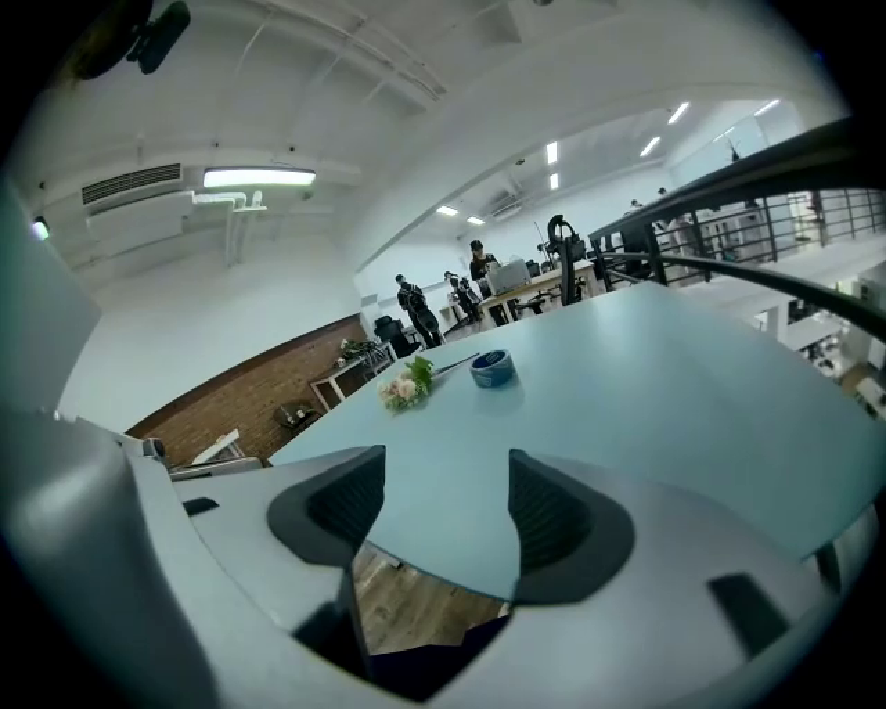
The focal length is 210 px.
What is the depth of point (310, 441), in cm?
55.2
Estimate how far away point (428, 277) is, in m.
5.580
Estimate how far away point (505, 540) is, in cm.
13.8
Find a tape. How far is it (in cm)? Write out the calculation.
Pixel: (492, 367)
Edges: (473, 379), (512, 359)
Size in the image = √((512 − 473)² + (379 − 359)²) = 44 px
Physical size ≈ 8.8 cm
Depth = focal length × physical size ÷ size in the image = 210 × 8.8 ÷ 44 = 42.0 cm
